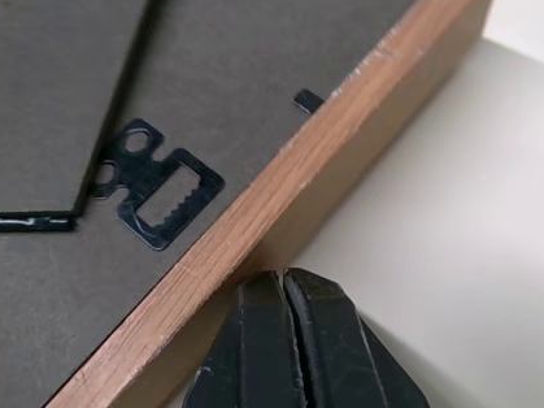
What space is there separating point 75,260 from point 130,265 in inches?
0.48

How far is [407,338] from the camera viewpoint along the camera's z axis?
10.5cm

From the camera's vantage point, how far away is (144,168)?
0.342 feet

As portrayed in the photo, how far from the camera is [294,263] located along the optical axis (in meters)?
0.12

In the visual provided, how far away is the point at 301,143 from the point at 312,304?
0.04 m

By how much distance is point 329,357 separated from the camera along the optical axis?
65mm

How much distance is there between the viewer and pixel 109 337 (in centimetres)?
8.8

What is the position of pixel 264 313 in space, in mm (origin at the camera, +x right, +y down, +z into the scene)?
(-1, 16, 75)

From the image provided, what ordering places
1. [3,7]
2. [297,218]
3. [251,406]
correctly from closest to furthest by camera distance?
[251,406], [297,218], [3,7]

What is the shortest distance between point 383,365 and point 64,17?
0.374 ft

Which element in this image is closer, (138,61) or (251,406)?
(251,406)

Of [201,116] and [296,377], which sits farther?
[201,116]

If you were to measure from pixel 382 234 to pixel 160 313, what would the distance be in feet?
0.18

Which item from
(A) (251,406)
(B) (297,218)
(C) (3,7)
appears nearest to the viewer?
(A) (251,406)

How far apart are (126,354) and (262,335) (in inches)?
1.16

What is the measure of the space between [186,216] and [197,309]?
19 millimetres

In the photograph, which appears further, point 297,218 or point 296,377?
point 297,218

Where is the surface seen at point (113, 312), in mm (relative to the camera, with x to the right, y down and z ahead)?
(-29, 20, 90)

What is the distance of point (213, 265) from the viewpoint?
0.09 metres

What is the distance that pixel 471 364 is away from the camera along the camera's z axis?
100 mm

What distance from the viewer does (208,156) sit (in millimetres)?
102

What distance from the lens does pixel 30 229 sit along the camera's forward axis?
4.03 inches

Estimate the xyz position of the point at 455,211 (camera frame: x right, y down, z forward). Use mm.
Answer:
(40, 2, 117)
